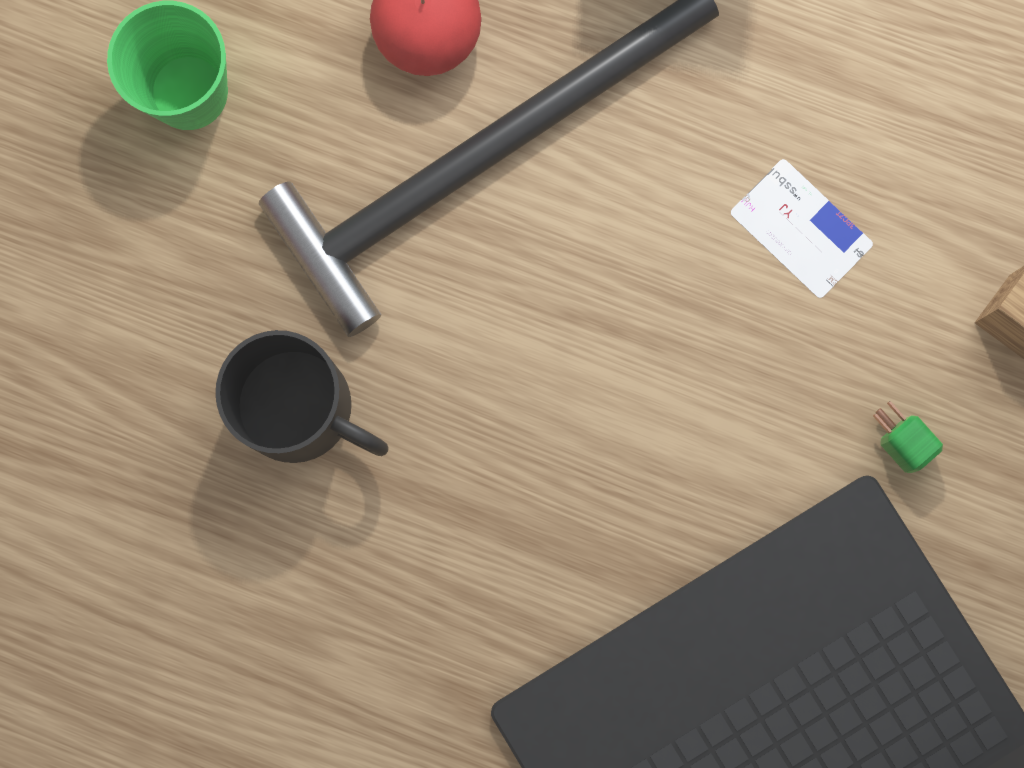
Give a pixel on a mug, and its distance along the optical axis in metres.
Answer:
(287, 399), 1.170 metres

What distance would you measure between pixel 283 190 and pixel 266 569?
25.4 cm

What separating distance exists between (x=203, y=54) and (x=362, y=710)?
1.501 feet

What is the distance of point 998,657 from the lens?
1153 mm

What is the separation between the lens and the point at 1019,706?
113.8cm

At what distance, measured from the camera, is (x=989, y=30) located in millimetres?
1204

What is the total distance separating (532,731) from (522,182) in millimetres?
370

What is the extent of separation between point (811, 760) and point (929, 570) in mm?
147

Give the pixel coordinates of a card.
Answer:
(801, 228)

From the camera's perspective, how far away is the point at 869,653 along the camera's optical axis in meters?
1.141

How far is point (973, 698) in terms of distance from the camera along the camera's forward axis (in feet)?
3.729

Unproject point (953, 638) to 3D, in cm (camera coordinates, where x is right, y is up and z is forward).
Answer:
(29.1, -16.8, 114.2)

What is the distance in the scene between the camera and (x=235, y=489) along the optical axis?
3.830 feet

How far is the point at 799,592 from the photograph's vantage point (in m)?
1.146

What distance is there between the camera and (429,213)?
3.903 feet

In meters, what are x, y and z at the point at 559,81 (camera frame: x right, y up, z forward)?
(0.032, 0.205, 1.178)
